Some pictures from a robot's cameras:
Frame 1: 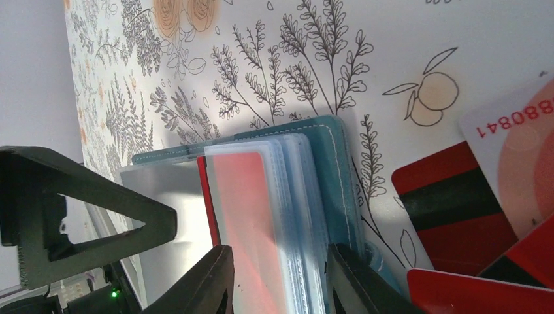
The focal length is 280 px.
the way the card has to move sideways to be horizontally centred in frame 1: left.
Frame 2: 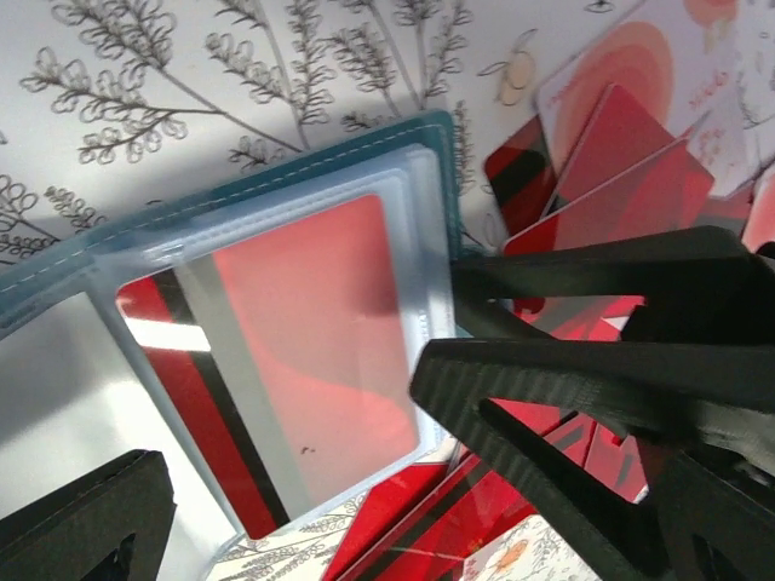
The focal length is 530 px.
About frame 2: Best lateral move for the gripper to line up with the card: left.
